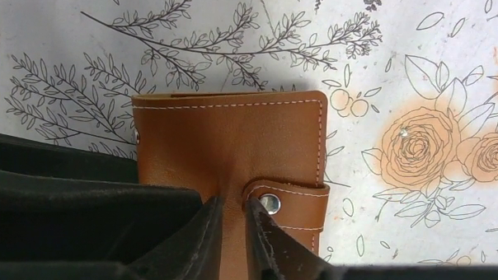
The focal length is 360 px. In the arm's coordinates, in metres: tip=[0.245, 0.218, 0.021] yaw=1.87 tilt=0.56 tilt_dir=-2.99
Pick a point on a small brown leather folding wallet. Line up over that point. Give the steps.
Small brown leather folding wallet: at (232, 146)
Going straight down, the gripper lands at: (232, 204)
Error right in the picture: about 0.000 m
Error up in the picture: about 0.025 m
Picture right, in the arm's axes = (cos(yaw), sin(yaw)) = (cos(1.87), sin(1.87)) = (-0.295, 0.956)
Picture up, in the arm's axes = (-sin(yaw), cos(yaw)) = (-0.956, -0.295)
Move = error right * picture right + error up * picture up = 0.000 * (-0.295, 0.956) + 0.025 * (-0.956, -0.295) = (-0.024, -0.007) m
Target = tip + move = (0.245, 0.218) + (-0.024, -0.007) = (0.221, 0.211) m
Length of the move = sqrt((-0.024)^2 + (-0.007)^2) = 0.025 m
Already lined up (within 0.02 m)? 0.025 >= 0.02, so no
